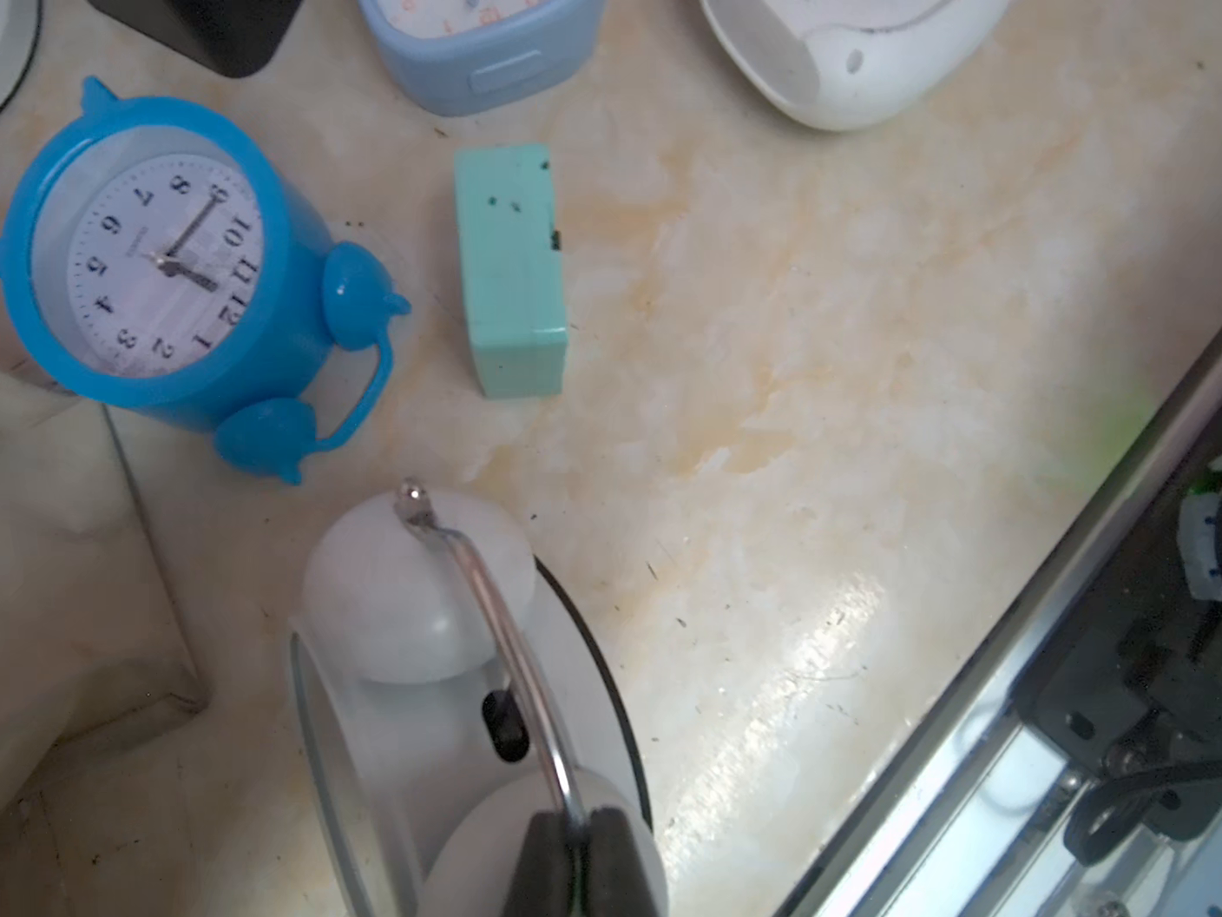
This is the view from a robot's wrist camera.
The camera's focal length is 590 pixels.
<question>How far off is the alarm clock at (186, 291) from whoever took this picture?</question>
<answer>Around 21.6 centimeters.</answer>
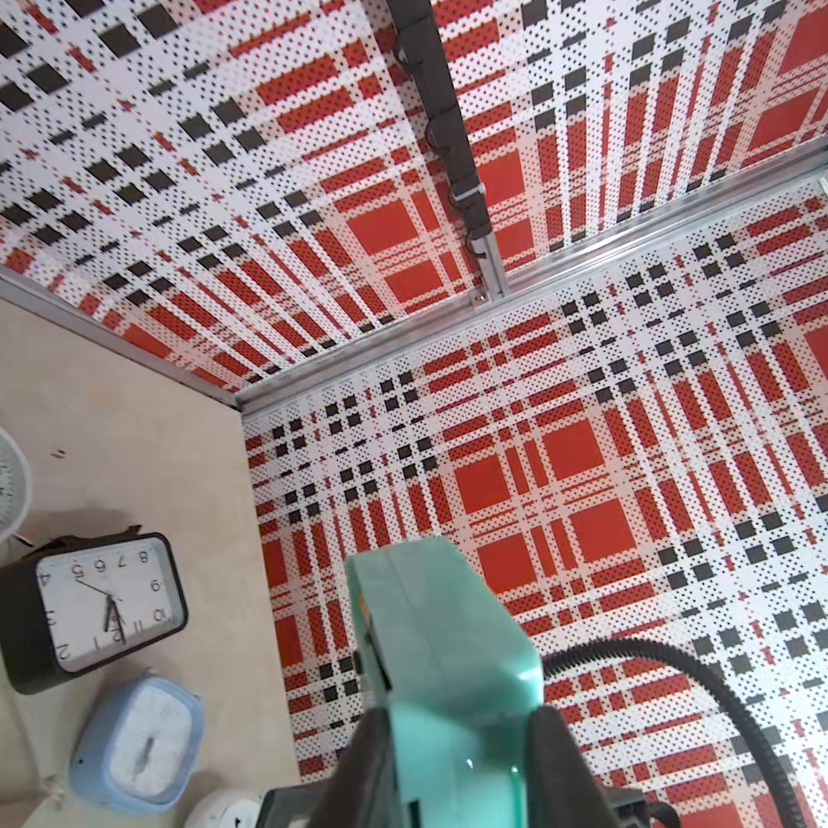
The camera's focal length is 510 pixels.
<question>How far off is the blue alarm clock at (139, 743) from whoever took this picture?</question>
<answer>Around 43.3 centimeters.</answer>
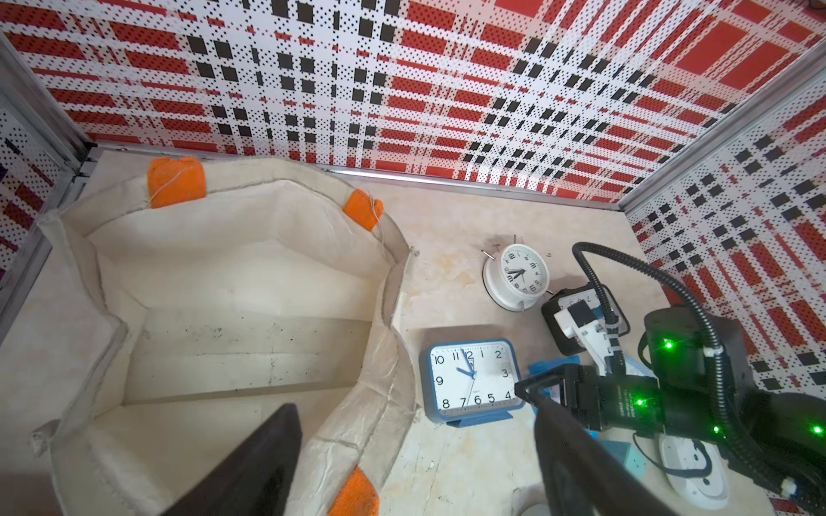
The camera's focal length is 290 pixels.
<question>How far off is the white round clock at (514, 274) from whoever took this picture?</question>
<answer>Around 52.6 centimeters.</answer>
